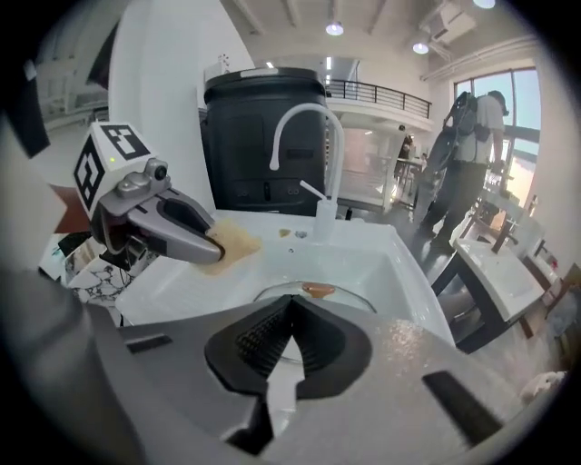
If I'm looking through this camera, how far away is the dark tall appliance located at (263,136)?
18.3 inches
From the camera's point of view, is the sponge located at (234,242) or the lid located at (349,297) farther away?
The lid
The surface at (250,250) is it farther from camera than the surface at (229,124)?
No
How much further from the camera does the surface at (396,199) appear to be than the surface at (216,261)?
87.3 inches
